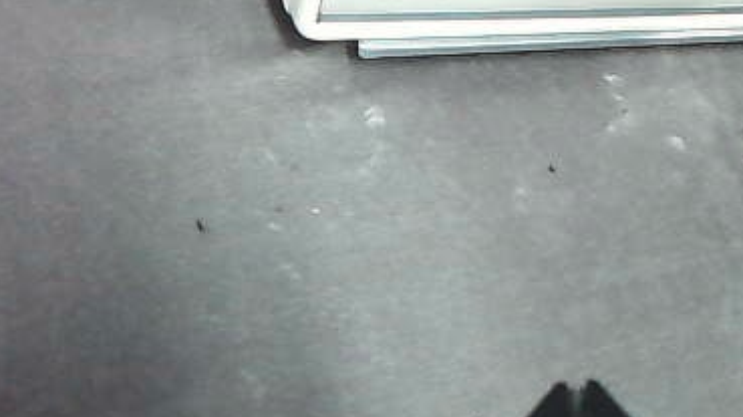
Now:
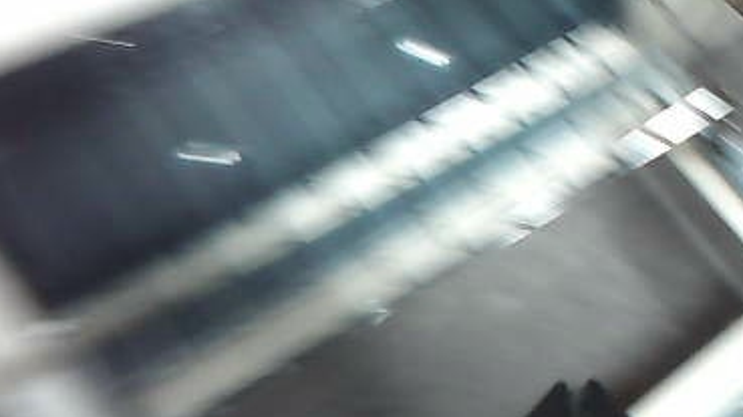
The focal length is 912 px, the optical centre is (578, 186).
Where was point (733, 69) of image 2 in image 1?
out of view
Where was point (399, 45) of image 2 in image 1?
out of view
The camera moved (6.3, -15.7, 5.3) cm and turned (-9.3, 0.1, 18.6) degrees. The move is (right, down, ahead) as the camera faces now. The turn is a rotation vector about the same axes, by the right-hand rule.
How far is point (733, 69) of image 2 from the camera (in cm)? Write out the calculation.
Same point in image 1: out of view, so can't triangulate
Estimated depth ≈ 48.1 cm
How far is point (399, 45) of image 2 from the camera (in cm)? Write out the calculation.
Same point in image 1: out of view, so can't triangulate
Estimated depth ≈ 41.1 cm
